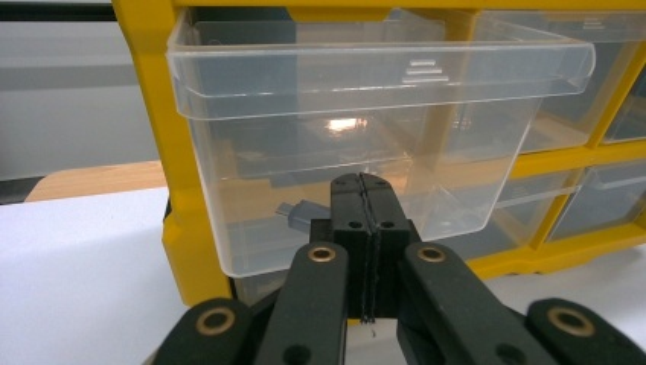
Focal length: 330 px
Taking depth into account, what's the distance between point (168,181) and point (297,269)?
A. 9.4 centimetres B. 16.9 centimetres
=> A
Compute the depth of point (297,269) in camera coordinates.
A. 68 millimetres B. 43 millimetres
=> A
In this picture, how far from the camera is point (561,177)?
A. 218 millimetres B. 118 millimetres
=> A
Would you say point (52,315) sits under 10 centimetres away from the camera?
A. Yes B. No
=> B
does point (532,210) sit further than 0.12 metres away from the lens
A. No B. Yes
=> B
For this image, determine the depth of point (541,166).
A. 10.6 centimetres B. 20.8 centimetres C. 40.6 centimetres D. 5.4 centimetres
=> B
